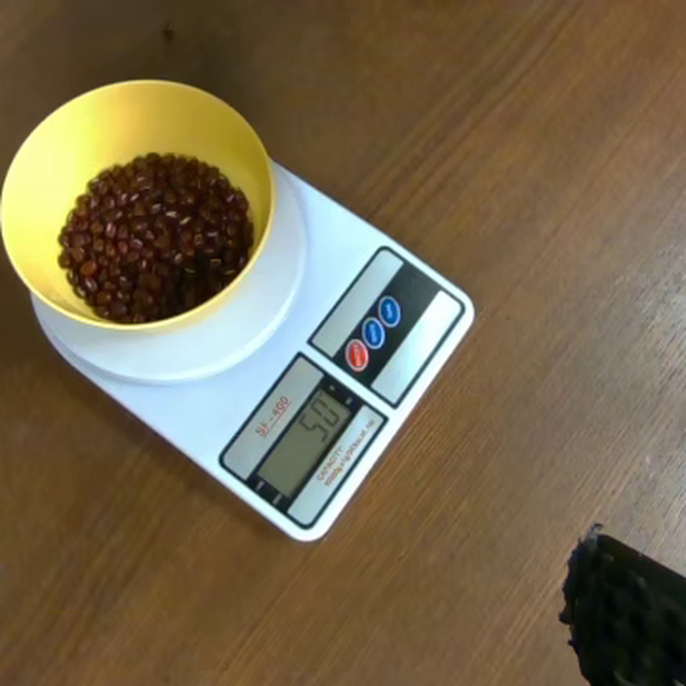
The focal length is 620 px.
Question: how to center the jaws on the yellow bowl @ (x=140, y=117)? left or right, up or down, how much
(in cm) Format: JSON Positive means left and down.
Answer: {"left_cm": 7.3, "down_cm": -3.9}

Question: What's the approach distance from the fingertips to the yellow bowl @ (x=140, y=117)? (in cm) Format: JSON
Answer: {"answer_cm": 24.5}

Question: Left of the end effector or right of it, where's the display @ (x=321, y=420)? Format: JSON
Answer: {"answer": "right"}

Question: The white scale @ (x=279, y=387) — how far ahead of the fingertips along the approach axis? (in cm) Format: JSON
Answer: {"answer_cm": 19.6}

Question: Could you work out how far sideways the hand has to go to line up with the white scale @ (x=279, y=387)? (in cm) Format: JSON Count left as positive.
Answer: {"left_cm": 0.6}

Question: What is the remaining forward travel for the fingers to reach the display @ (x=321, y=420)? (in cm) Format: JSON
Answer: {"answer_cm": 18.8}

